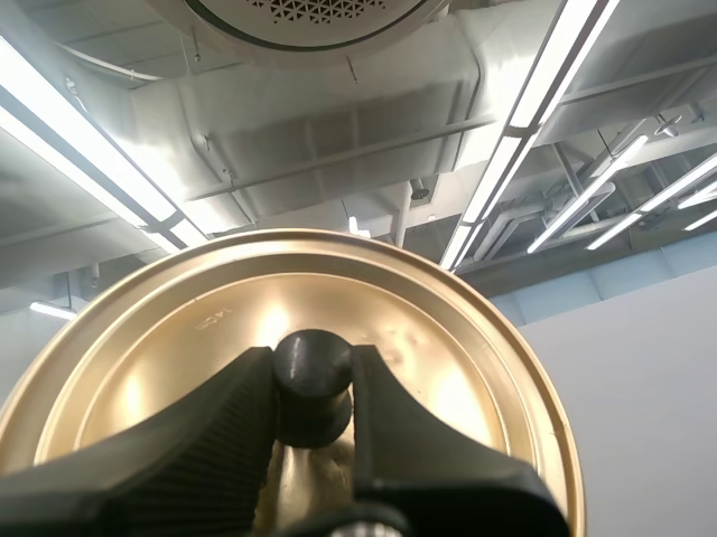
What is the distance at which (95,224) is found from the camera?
1.92 m

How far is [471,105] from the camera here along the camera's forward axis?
1.88 m

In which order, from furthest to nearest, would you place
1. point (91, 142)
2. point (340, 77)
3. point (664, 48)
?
point (664, 48) → point (340, 77) → point (91, 142)

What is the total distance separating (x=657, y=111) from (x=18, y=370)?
14.487 feet

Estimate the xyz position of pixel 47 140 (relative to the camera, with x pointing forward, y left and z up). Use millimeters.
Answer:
(1163, 860, 342)

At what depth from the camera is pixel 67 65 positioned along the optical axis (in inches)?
60.86

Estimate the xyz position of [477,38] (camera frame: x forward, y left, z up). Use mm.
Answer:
(1671, -430, 884)

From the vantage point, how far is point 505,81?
1.81m

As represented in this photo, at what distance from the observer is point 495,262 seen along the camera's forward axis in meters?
4.74

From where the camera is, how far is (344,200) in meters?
2.80

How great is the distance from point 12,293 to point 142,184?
2160 mm

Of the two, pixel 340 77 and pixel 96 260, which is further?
pixel 96 260

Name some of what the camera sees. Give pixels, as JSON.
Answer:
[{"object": "gold lid", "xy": [448, 370]}]

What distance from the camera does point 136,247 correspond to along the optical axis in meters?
2.23

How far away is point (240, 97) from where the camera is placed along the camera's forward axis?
1.61 m

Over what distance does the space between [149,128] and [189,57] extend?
0.30m

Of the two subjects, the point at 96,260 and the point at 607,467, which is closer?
the point at 607,467

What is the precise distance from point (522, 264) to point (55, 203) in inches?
165.54
